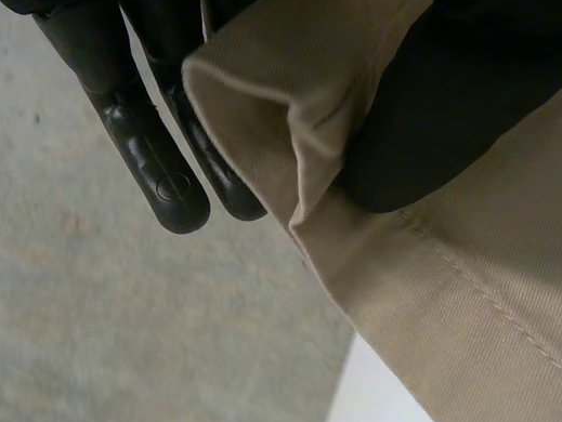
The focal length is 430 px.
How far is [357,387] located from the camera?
50.9 cm

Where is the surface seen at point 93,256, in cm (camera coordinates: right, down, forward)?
(-24.5, 6.1, 56.1)

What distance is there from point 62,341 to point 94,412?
106 mm

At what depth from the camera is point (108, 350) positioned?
564mm

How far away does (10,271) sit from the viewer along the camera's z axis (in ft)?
1.81

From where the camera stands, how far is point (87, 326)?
56.2 centimetres

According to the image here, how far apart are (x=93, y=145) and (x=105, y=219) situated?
0.10m

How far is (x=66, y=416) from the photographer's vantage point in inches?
22.11

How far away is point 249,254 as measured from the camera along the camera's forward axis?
1.888 feet

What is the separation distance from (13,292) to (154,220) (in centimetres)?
20.3

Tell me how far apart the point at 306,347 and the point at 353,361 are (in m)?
0.07

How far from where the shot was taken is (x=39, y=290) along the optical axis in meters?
0.56

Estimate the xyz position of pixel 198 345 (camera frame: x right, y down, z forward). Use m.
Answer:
(-0.111, 0.183, 0.572)

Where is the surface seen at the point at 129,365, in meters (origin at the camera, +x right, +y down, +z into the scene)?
(-0.203, 0.207, 0.566)

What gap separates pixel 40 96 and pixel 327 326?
1.582ft

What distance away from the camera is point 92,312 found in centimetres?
56.2

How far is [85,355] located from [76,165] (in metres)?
0.25

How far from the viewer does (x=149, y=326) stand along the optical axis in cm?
56.7
